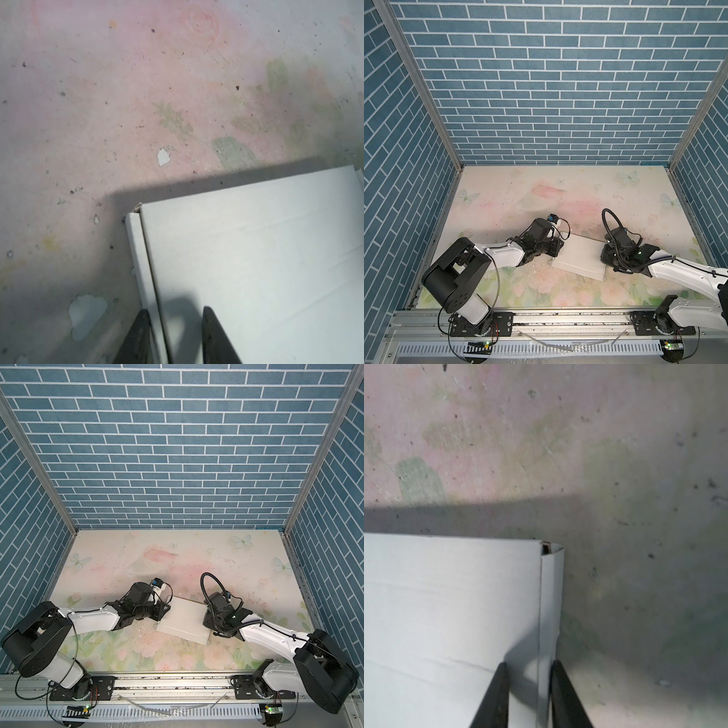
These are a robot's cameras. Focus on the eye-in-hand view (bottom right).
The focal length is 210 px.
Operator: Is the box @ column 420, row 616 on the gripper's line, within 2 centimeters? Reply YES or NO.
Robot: NO
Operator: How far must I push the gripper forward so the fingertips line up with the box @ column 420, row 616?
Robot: It's 2.4 centimeters.
